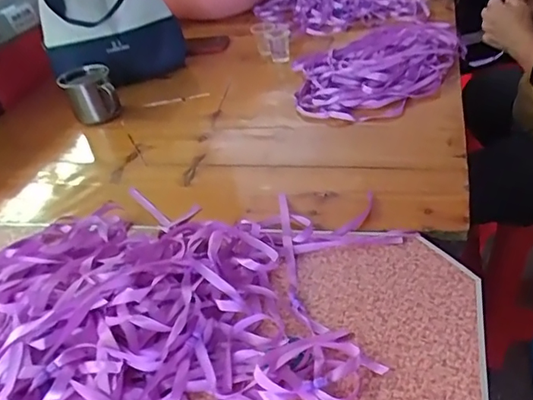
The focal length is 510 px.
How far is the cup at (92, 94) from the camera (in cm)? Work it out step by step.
Edge pixels: (80, 67), (99, 124)
Real size ≈ 10.5 cm
Apparent size = sqrt((99 - 80)^2 + (124 - 67)^2) = 60 px
Distance = focal length * real size / apparent size = 510 * 10.5 / 60 = 89.2 cm
